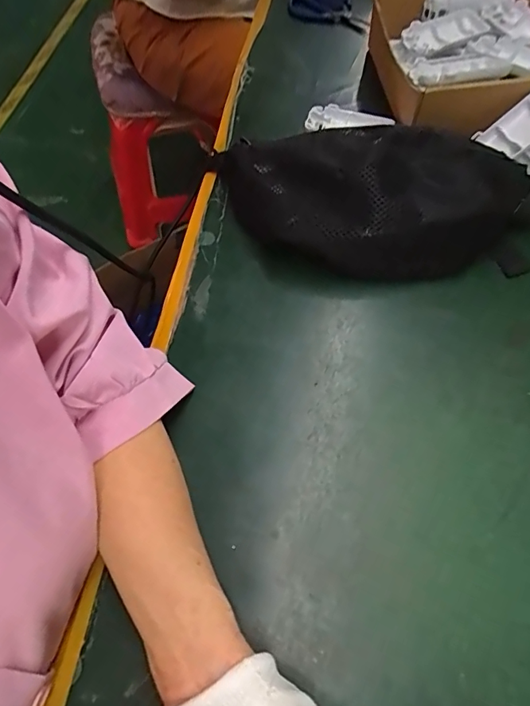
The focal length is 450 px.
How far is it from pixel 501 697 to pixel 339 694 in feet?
0.32

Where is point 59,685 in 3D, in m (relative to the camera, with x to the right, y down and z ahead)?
(-0.127, 0.206, 0.280)

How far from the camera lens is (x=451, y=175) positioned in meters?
0.38

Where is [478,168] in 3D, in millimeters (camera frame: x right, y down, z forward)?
(183, -158, 386)

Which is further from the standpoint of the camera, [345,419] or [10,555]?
[345,419]

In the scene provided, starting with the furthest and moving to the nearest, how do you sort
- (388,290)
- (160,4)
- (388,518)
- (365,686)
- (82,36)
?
1. (82,36)
2. (160,4)
3. (388,290)
4. (388,518)
5. (365,686)

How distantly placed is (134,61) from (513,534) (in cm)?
96.5

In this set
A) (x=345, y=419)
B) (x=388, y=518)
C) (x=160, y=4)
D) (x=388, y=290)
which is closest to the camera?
(x=388, y=518)

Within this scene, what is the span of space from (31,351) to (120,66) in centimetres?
90.8

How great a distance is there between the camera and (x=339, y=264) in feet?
1.34

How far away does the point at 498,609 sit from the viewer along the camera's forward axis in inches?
11.66

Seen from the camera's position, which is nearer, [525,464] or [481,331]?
[525,464]

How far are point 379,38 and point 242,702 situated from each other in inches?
24.36

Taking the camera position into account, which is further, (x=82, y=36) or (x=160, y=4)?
(x=82, y=36)

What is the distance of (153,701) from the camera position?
280 millimetres

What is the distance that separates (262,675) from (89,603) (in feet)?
0.44

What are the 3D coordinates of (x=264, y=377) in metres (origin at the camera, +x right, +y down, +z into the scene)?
(0.000, 0.021, 0.379)

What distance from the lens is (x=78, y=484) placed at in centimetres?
25.8

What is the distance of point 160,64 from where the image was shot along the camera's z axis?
0.82 m

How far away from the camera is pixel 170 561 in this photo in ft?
0.87

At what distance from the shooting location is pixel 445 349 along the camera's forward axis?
37.9 cm

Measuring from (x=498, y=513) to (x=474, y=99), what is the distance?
376 millimetres

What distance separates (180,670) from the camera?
24.2 centimetres
